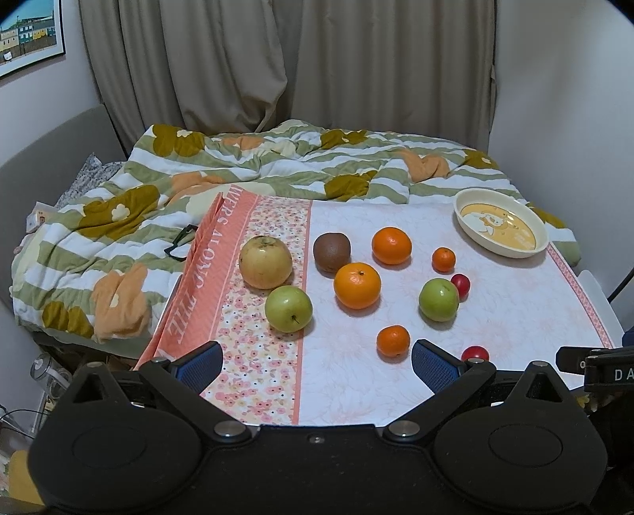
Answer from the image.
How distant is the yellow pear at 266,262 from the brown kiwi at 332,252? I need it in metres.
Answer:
0.092 metres
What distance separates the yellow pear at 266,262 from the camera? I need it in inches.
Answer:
14.4 inches
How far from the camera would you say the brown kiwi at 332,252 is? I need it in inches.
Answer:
15.7 inches
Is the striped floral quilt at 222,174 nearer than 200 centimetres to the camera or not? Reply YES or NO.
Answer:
YES
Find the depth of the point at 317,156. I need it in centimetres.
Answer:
113.3 centimetres
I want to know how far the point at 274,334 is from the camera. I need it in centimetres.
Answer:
34.8 centimetres
